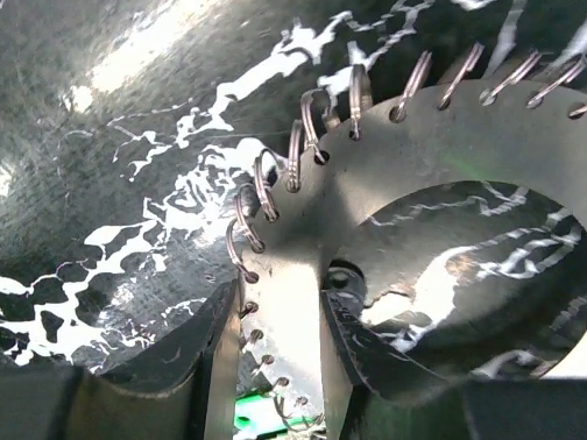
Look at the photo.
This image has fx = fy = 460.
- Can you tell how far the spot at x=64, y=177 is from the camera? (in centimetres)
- around 16.1 centimetres
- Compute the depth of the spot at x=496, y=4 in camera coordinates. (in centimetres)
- around 12.9 centimetres
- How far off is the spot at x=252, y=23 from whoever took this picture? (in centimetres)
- around 13.6 centimetres
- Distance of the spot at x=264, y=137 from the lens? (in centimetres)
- around 15.0 centimetres
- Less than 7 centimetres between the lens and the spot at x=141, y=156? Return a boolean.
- false
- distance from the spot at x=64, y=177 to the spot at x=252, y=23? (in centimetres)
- around 8.5 centimetres
